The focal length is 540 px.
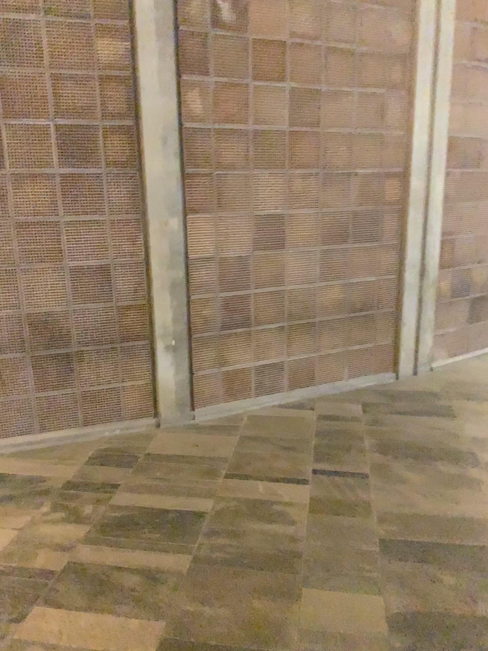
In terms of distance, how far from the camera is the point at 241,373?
144 inches

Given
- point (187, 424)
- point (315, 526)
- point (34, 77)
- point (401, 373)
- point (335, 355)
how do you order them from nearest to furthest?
point (315, 526) < point (34, 77) < point (187, 424) < point (335, 355) < point (401, 373)

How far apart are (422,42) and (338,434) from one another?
2.71 m

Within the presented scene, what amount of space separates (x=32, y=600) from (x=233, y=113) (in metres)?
2.70

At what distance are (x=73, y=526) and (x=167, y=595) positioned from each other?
25.3 inches

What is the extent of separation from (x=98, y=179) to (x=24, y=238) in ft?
1.71

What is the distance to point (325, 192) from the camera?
3.63 metres

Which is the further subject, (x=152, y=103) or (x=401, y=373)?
(x=401, y=373)

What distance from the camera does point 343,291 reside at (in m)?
3.87

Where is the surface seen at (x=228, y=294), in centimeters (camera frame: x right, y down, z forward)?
(-10, -20, 350)

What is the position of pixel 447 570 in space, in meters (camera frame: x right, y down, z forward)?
(0.80, 0.95, 2.13)

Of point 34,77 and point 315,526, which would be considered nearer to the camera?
point 315,526

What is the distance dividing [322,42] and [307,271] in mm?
1450

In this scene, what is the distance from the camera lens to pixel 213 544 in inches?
90.5

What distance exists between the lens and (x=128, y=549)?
2.28 m

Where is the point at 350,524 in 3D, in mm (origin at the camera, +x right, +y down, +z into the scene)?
(476, 884, 2423)

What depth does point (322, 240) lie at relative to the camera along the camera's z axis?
371cm

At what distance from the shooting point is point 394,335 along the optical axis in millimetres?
4149

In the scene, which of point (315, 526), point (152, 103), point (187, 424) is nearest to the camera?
point (315, 526)

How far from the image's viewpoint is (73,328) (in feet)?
10.4

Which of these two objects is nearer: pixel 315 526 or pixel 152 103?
pixel 315 526

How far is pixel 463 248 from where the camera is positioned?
14.1ft

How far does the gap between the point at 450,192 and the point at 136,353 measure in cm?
269
